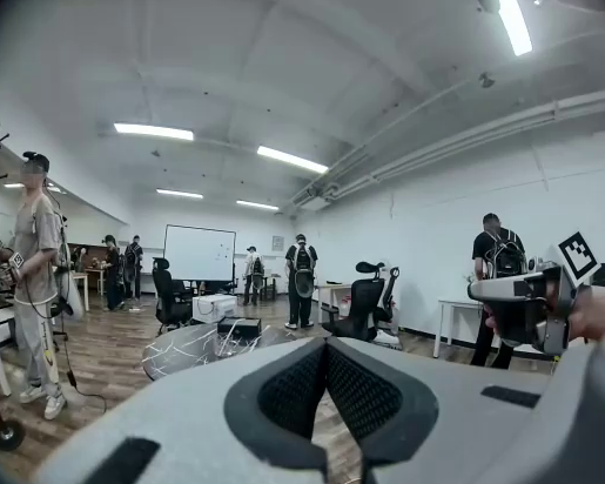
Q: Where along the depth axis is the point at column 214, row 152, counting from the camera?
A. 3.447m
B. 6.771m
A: A
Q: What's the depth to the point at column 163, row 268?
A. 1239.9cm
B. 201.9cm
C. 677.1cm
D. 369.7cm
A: B
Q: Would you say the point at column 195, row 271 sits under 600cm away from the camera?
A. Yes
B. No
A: A
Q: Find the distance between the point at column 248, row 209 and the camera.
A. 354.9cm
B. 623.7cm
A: B
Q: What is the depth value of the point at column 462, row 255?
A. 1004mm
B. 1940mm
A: B
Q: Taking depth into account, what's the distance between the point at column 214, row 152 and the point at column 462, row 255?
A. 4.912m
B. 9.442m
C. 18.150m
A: A
